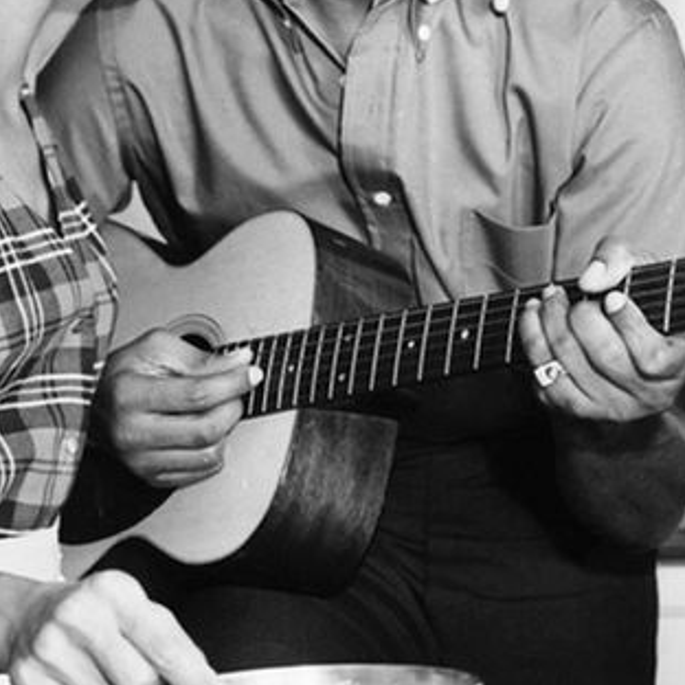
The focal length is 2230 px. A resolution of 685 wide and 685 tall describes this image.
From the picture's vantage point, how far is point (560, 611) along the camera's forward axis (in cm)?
242

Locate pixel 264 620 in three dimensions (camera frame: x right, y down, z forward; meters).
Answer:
(-0.08, 0.29, 2.37)

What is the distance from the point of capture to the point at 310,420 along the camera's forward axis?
7.86 feet

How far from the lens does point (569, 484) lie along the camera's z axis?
2.34 metres

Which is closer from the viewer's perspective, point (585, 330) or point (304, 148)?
point (585, 330)

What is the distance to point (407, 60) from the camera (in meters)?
2.44

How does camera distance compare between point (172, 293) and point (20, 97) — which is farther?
point (172, 293)

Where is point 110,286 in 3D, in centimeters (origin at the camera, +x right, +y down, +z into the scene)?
(-20, -5, 195)

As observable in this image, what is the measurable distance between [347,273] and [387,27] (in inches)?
10.9

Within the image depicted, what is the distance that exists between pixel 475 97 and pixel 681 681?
1018 millimetres

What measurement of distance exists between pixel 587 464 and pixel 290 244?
419 millimetres

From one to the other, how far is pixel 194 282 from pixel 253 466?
254mm

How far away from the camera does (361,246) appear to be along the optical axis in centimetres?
244

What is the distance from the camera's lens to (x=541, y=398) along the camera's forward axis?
7.48ft

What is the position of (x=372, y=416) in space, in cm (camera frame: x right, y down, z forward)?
(3, 8, 241)

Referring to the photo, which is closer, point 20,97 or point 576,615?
point 20,97

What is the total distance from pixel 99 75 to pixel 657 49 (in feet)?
2.08

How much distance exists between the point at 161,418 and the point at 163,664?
3.85 feet

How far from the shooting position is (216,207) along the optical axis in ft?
8.45

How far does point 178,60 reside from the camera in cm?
252

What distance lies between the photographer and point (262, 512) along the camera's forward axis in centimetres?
237
